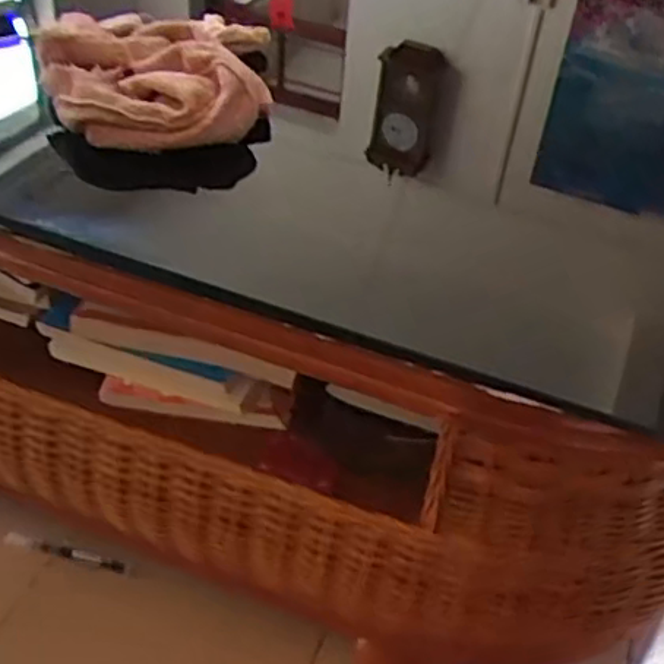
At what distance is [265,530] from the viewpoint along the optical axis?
65.4 cm

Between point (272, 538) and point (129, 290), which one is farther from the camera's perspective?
point (272, 538)

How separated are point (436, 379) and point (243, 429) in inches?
10.27

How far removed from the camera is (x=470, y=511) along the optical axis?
58.9cm

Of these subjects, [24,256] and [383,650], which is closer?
[24,256]

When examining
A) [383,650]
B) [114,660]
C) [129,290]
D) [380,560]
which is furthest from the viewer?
[114,660]

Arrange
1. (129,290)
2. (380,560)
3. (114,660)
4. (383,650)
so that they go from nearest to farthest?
(129,290) < (380,560) < (383,650) < (114,660)

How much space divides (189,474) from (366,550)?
0.151 m

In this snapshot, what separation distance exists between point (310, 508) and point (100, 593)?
35.6 centimetres

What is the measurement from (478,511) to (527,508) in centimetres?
3.4

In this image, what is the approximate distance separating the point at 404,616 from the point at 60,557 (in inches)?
16.25

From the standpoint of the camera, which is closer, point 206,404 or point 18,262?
point 18,262

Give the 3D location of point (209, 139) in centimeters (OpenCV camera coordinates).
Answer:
(-8.0, -12.6, 54.4)

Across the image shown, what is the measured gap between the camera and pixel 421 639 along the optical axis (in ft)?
2.249

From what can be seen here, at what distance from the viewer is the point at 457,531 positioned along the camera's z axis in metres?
0.599

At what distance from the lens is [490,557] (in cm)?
60.7

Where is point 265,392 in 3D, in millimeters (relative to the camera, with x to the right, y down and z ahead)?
(-53, 48, 661)

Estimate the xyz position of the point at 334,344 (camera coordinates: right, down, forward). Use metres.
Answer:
(0.001, 0.007, 0.456)

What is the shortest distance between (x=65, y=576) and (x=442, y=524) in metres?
0.470

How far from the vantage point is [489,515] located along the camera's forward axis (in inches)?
23.19

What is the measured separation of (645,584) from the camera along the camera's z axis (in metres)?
0.627

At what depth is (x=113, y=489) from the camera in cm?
70.2

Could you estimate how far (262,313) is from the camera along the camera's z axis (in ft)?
1.523
